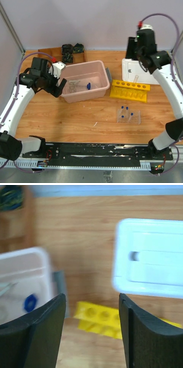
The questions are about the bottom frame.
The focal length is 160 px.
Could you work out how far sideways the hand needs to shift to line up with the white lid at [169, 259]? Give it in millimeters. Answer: Right by 203mm
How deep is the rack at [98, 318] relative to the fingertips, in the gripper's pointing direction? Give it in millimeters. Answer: 82mm
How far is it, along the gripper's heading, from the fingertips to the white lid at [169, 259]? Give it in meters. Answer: 0.250m
